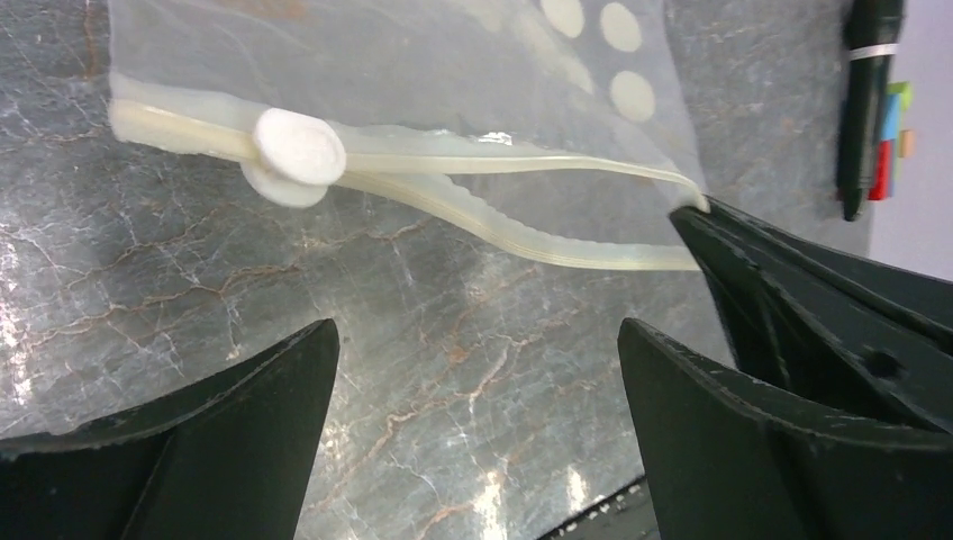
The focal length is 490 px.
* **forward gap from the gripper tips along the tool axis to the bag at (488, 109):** 14.0 cm
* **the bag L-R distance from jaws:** right 0.5 cm
